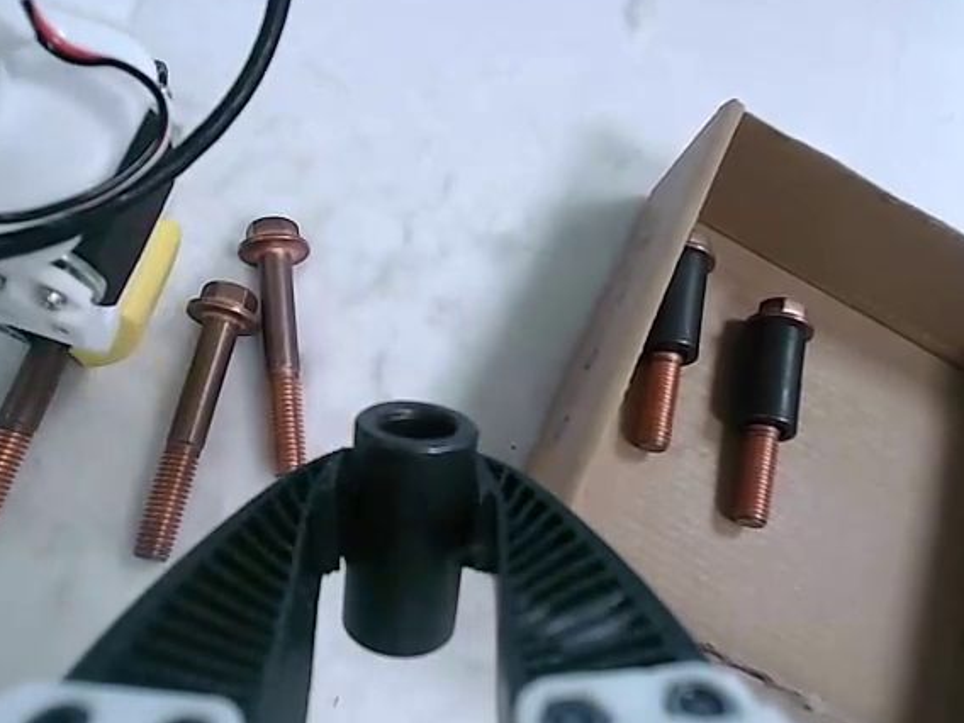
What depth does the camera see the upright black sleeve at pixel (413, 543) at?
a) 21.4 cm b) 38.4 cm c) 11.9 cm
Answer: c
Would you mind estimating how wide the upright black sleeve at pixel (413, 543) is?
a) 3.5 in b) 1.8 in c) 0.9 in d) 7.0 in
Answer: c
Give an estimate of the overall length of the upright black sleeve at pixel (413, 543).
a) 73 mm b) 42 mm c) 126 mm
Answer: b
